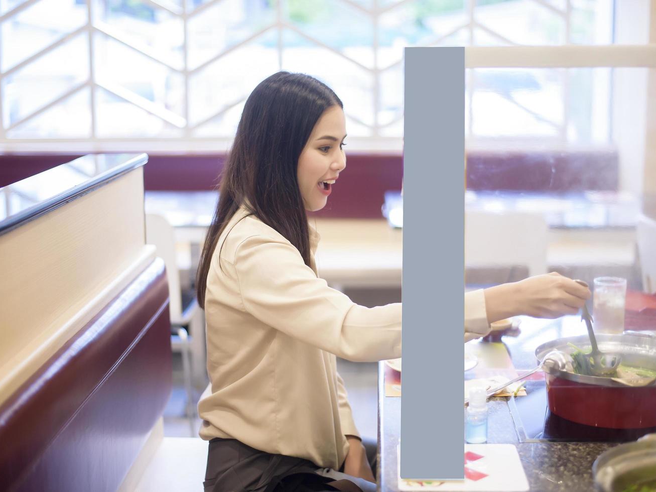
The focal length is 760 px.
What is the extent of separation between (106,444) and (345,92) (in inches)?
118

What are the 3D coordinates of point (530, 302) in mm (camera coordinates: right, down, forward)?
(286, 80, 1074)

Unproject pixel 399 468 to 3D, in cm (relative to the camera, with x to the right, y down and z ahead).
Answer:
(10, 30, 102)

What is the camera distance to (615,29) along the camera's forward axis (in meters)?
3.88

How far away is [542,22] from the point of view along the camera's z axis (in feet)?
13.3

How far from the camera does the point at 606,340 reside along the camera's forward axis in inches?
47.3

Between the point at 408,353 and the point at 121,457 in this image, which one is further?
the point at 121,457

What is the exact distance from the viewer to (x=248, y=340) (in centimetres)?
145

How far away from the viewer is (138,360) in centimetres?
177

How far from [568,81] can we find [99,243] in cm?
104

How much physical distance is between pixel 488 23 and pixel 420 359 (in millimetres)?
3457

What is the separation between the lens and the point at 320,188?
1.53 metres

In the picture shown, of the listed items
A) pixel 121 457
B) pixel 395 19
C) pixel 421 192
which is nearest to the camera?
pixel 421 192

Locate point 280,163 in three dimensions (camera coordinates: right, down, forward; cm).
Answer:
(-9, -16, 147)

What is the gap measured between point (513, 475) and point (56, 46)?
12.3 ft

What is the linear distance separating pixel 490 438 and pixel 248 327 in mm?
514

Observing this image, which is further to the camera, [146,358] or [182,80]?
[182,80]

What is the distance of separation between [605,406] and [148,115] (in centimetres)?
348

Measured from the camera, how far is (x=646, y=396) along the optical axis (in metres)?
1.09

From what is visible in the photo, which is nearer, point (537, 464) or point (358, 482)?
point (537, 464)

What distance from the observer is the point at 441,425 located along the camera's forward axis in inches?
37.4

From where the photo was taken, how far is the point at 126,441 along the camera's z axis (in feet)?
5.35

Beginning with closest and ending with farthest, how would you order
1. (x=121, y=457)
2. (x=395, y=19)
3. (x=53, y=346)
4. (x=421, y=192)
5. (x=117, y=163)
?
1. (x=421, y=192)
2. (x=53, y=346)
3. (x=121, y=457)
4. (x=117, y=163)
5. (x=395, y=19)
